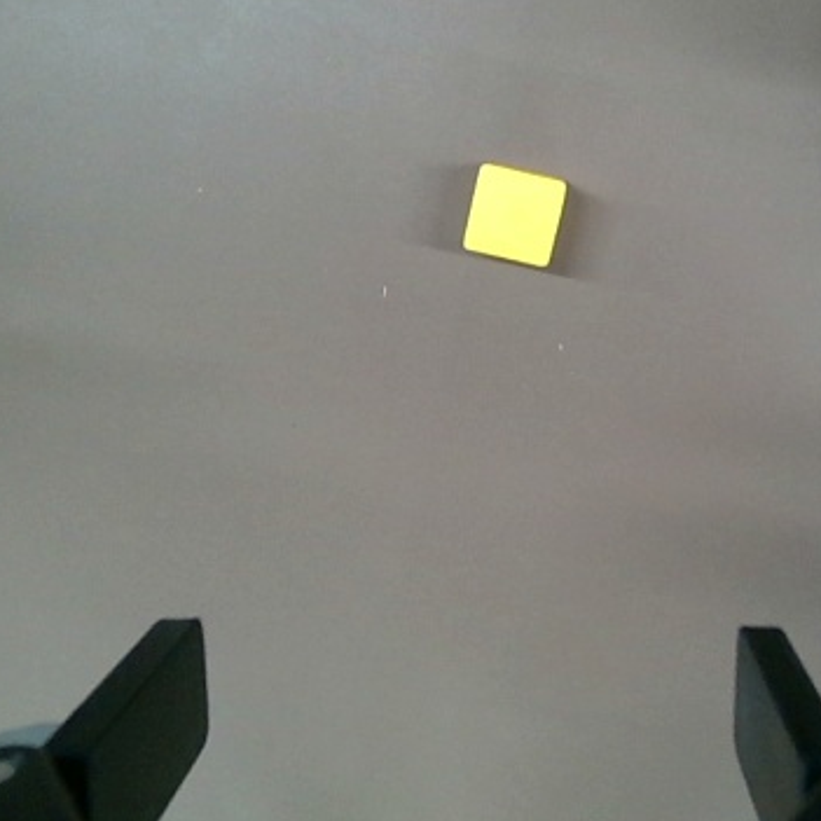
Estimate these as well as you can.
how much sideways and how much vertical for the gripper to target the block
(A) right 0.0 inches, down 3.3 inches
(B) right 0.0 inches, up 3.3 inches
B

How far is the block in front of your fingers, counting only the direction they point?
(A) 14.1 inches
(B) 7.1 inches
(C) 54.6 inches
(D) 27.7 inches
A

